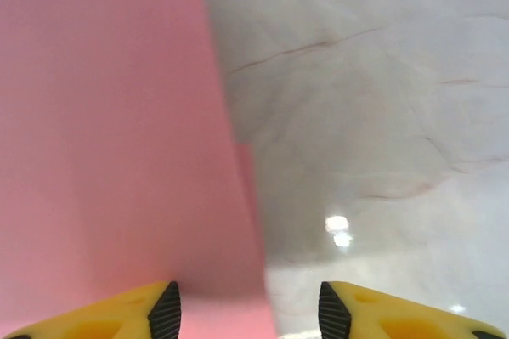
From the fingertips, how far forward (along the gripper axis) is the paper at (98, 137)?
0.010 meters.

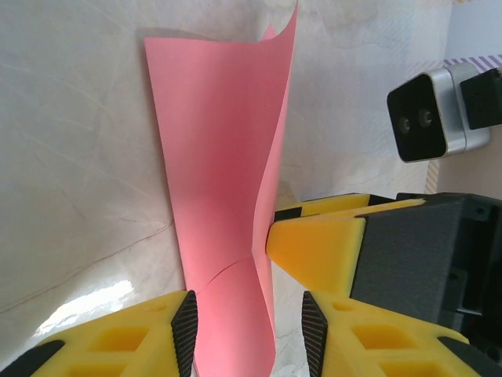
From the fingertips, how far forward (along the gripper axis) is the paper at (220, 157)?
0.050 meters.

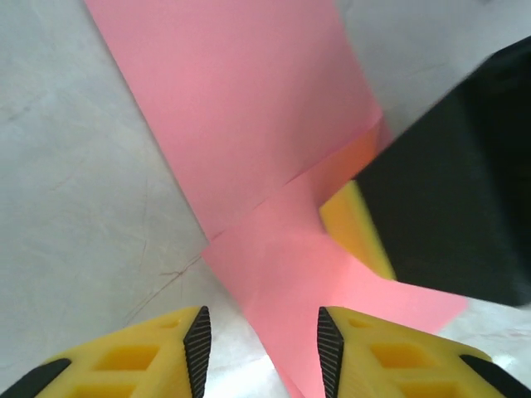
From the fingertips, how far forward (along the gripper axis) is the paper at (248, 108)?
0.068 meters.

